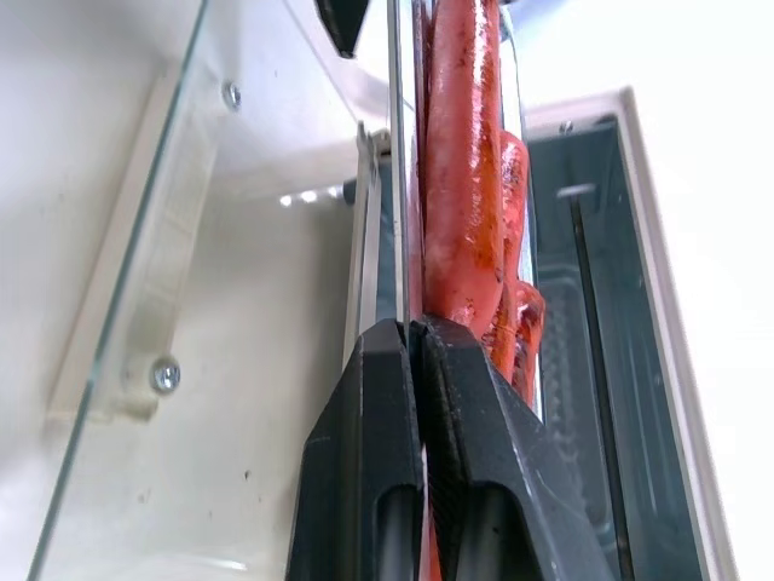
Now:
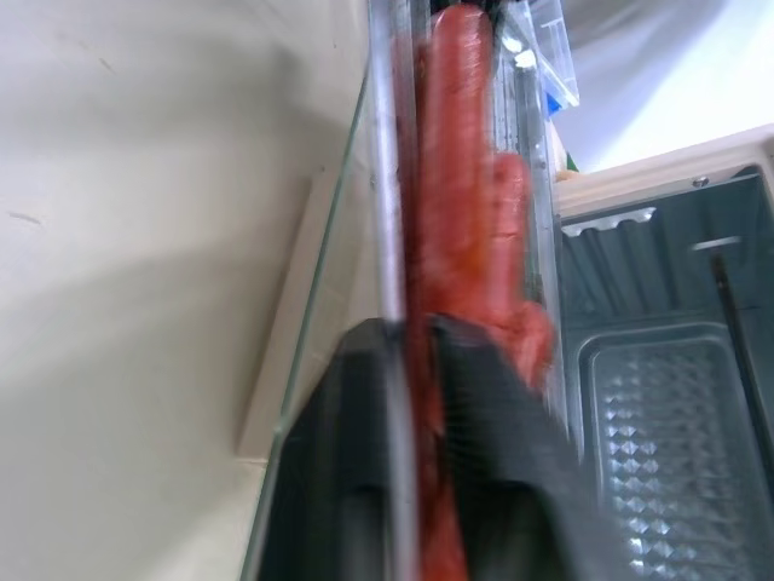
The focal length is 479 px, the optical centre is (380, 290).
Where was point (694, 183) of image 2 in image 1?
[561, 129]
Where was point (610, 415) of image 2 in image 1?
hidden
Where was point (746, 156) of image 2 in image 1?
[607, 104]
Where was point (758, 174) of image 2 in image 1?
[615, 124]
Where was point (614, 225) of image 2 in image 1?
hidden
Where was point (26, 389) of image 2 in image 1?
out of view
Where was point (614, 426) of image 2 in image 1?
hidden
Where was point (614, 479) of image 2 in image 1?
hidden
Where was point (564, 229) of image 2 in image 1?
hidden
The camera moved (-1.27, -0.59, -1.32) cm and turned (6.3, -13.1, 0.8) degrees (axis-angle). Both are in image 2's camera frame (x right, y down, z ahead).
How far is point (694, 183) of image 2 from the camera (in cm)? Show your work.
Match in image 1: (561, 129)
Lens distortion: small
With the camera's turn undone = (561, 129) rotated by (-6.3, 13.1, -0.8) degrees = (690, 167)
Disparity in y = 167 - 183 = -16 px
Pixels from centre = 167 - 290 = -123 px
Depth = (focal length × move down - pixels from centre × move ahead) / disparity = (479 × (-0.59) - (-123) × (-1.32)) / (-16) = (-282.61 - 162.36) / (-16) = -444.97 / (-16) = 27.8 cm
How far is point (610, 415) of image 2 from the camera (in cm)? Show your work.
Match in image 1: hidden, so can't triangulate
Depth ≈ 40.1 cm
